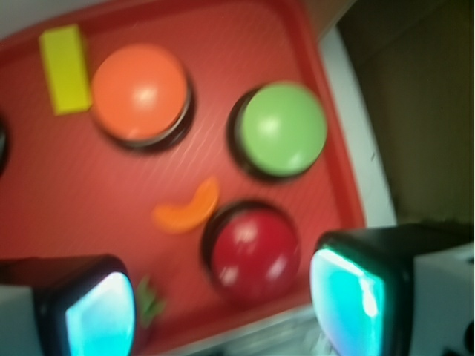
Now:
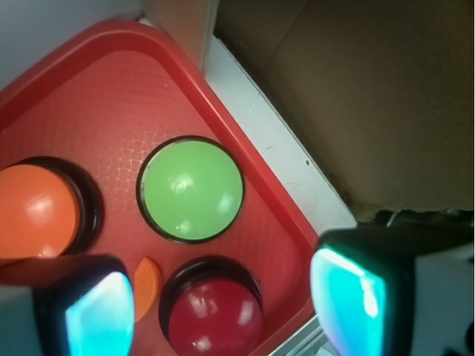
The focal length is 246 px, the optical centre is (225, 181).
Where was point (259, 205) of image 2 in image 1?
[322, 174]
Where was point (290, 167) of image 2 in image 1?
[357, 154]
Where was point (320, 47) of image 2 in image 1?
[423, 54]
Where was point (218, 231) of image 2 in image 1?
[291, 171]
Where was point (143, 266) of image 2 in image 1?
[208, 183]
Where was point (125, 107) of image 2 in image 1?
[242, 48]
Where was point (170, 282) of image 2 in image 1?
[226, 206]
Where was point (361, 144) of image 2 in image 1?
[430, 149]
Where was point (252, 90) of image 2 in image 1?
[347, 78]
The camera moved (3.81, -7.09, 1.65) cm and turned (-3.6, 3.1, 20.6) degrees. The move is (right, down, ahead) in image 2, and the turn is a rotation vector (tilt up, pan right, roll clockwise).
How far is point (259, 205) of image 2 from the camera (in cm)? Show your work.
Same point in image 1: (322, 174)
Lens distortion: small
With the camera's turn undone = (322, 174) rotated by (3.6, -3.1, -20.6) degrees = (297, 128)
Parallax in y = 128 − 205 = -77 px
Pixels from centre = 128 − 181 = -53 px
Depth = (focal length × move down − pixels from centre × move ahead) ÷ parallax = (246 × (-7.09) − (-53) × 1.65) ÷ (-77) = (-1744.14 − (-87.45)) ÷ (-77) = -1656.69 ÷ (-77) = 21.5 cm
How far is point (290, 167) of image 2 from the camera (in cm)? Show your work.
Same point in image 1: (357, 154)
Lens distortion: small
With the camera's turn undone = (357, 154) rotated by (3.6, -3.1, -20.6) degrees = (322, 97)
Parallax in y = 97 − 167 = -70 px
Pixels from centre = 97 − 181 = -84 px
Depth = (focal length × move down − pixels from centre × move ahead) ÷ parallax = (246 × (-7.09) − (-84) × 1.65) ÷ (-70) = (-1744.14 − (-138.6)) ÷ (-70) = -1605.54 ÷ (-70) = 22.9 cm
